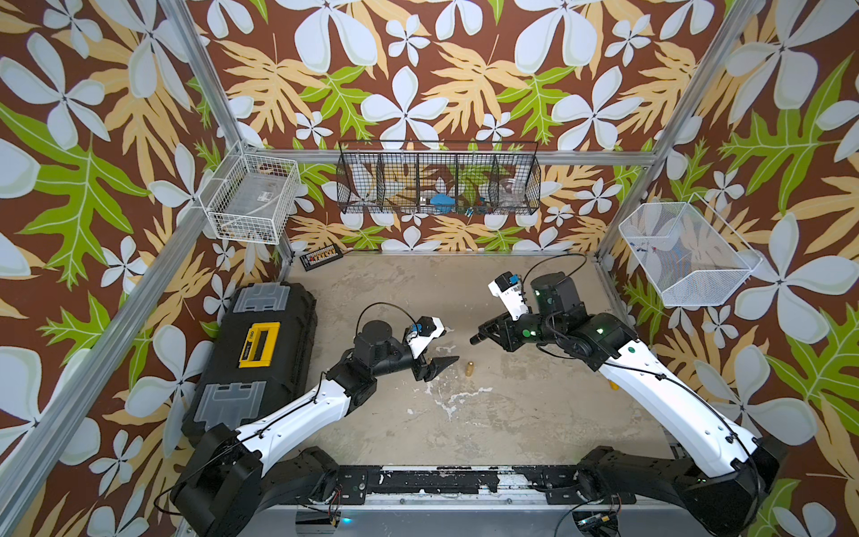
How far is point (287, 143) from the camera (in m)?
0.936
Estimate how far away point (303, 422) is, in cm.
50.0
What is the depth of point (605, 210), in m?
1.109
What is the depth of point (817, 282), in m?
0.558
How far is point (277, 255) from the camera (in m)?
1.206
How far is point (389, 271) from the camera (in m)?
1.175
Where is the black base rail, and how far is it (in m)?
(560, 484), 0.758 m
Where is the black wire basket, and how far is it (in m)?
(399, 177), 0.995 m
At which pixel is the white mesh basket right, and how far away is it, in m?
(694, 258), 0.825 m
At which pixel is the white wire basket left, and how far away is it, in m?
(252, 201), 0.869 m
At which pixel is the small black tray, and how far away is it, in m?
(318, 257), 1.192 m
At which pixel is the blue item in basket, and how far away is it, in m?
(444, 203), 0.956 m
